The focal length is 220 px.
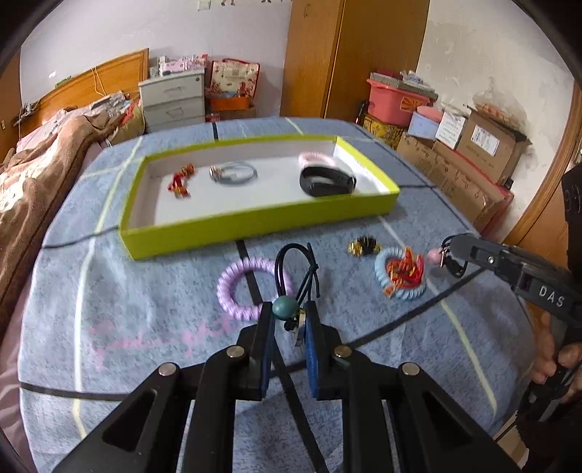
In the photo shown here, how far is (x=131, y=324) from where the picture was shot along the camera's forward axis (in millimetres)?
128

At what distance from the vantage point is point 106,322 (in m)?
0.12

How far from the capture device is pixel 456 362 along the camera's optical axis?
12.6 cm

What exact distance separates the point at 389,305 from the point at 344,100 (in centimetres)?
115.1

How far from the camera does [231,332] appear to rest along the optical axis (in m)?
0.14

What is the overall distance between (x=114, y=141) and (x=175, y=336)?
41.00 inches

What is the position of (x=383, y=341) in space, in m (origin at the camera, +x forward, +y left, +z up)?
(0.140, -0.069, -0.065)

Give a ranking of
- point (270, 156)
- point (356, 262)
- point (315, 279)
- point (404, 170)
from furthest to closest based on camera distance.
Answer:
1. point (404, 170)
2. point (270, 156)
3. point (356, 262)
4. point (315, 279)

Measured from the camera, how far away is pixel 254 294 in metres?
0.16

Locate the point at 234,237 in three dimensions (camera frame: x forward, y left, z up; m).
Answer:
(0.183, 0.044, 0.011)

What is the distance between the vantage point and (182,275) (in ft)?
0.52

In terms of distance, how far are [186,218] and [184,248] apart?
42 mm

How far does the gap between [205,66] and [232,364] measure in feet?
5.65

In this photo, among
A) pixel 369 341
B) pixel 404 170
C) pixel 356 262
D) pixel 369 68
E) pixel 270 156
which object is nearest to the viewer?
pixel 369 341

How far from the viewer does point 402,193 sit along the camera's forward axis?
274mm

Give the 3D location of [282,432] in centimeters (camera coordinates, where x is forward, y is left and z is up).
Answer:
(9.5, 0.3, -10.3)

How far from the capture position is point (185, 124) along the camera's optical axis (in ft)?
3.62

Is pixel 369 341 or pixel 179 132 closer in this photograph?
pixel 369 341

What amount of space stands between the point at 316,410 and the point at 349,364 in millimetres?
65

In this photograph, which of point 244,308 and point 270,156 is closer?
point 244,308

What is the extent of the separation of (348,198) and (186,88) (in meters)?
1.29

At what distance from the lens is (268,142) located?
277 millimetres

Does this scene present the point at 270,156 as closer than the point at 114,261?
No
